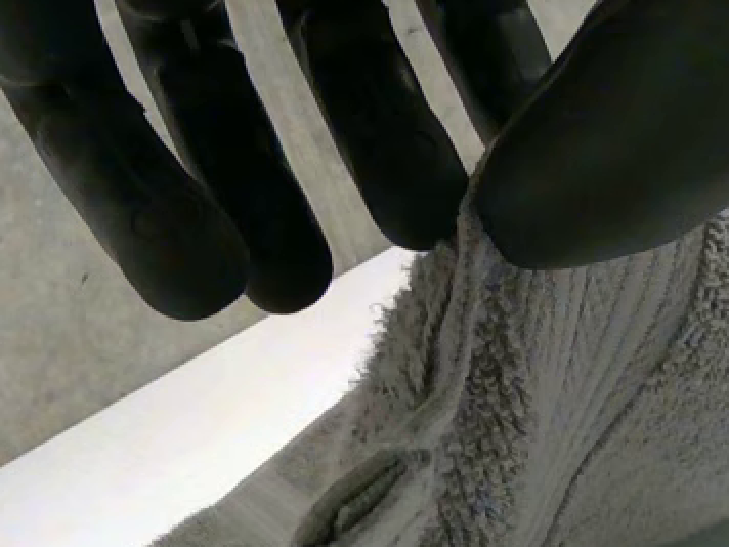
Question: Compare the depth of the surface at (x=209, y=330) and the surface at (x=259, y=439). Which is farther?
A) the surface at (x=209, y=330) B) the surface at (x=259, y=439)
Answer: A

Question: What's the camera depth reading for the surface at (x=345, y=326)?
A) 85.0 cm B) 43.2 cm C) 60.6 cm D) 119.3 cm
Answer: C

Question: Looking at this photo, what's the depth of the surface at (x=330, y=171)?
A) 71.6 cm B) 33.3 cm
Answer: A

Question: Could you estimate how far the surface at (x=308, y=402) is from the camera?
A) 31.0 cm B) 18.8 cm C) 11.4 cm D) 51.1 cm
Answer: D

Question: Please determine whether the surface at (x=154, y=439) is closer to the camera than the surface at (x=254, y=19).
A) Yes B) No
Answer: A

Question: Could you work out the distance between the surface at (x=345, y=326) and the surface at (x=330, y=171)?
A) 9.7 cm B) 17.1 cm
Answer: B

